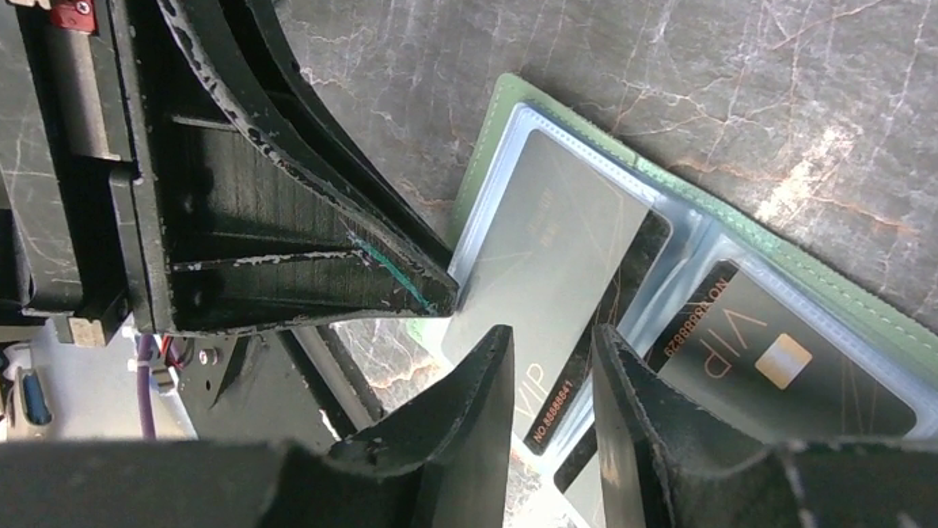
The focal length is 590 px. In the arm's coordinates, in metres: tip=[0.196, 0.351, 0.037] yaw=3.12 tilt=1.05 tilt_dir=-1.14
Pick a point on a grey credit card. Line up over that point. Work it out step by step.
Grey credit card: pixel (566, 219)
Spot straight below the gripper: (612, 328)
Gap right in the picture ≈ -0.008 m
Gap up in the picture ≈ 0.032 m
Picture right, in the arm's axes = (cos(yaw), sin(yaw)) = (cos(3.12), sin(3.12)) = (-1.000, 0.022)
Picture up, in the arm's axes = (-sin(yaw), cos(yaw)) = (-0.022, -1.000)
Move = gap right * picture right + gap up * picture up = -0.008 * (-1.000, 0.022) + 0.032 * (-0.022, -1.000) = (0.007, -0.032) m
Goal = tip + move = (0.196, 0.351) + (0.007, -0.032) = (0.203, 0.319) m
Distance to move = sqrt(0.007^2 + (-0.032)^2) = 0.033 m
Lined up to begin with (within 0.02 m)? 0.033 >= 0.02, so no
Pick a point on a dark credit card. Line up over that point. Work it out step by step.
Dark credit card: pixel (739, 354)
Spot straight below the gripper: (612, 328)
Gap right in the picture ≈ 0.042 m
Gap up in the picture ≈ -0.003 m
Picture right, in the arm's axes = (cos(yaw), sin(yaw)) = (cos(3.12), sin(3.12)) = (-1.000, 0.022)
Picture up, in the arm's axes = (-sin(yaw), cos(yaw)) = (-0.022, -1.000)
Move = gap right * picture right + gap up * picture up = 0.042 * (-1.000, 0.022) + (-0.003) * (-0.022, -1.000) = (-0.042, 0.004) m
Goal = tip + move = (0.196, 0.351) + (-0.042, 0.004) = (0.154, 0.355) m
Distance to move = sqrt((-0.042)^2 + 0.004^2) = 0.042 m
Lined up to begin with (within 0.02 m)? 0.042 >= 0.02, so no
